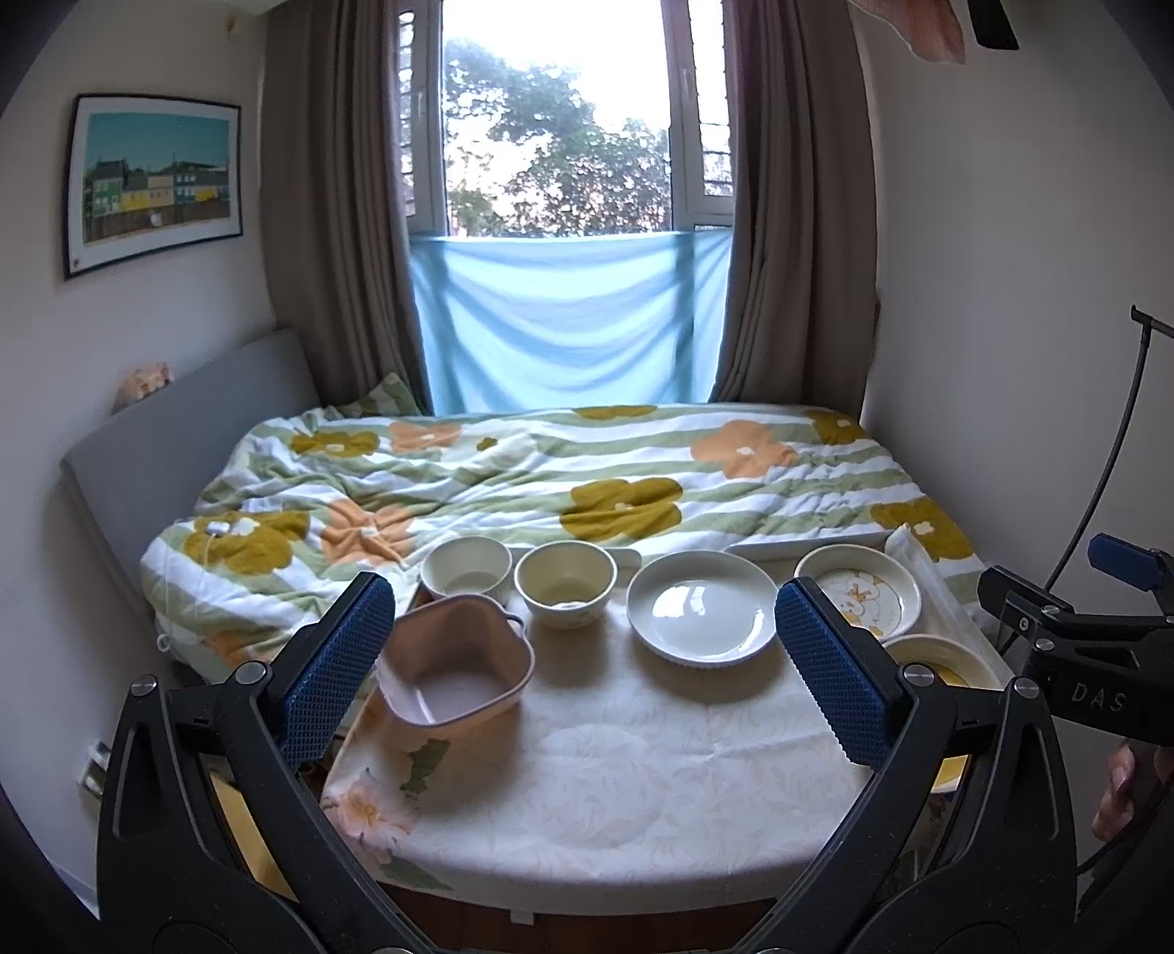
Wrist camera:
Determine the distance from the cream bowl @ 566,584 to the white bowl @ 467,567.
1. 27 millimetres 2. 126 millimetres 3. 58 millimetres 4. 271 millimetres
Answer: 2
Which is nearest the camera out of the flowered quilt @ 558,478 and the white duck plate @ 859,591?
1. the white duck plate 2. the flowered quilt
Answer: 1
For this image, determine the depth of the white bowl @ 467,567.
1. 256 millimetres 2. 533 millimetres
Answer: 2
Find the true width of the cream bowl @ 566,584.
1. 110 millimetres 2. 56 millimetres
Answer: 1
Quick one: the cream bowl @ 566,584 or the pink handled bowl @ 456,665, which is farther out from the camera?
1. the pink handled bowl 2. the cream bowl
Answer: 2
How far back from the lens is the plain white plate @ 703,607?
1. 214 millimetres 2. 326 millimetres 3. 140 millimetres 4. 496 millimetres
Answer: 4
